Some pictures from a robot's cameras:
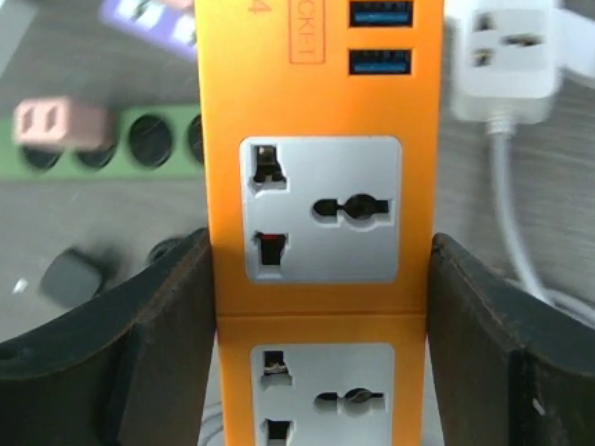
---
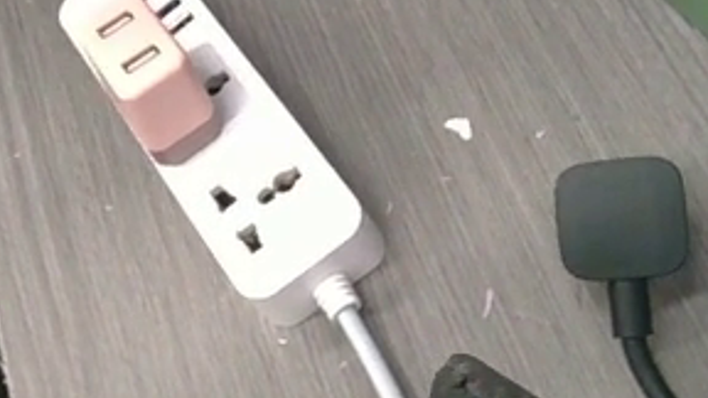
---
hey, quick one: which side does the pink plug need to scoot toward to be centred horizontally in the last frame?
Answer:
right
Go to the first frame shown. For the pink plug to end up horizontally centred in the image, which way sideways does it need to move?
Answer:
right
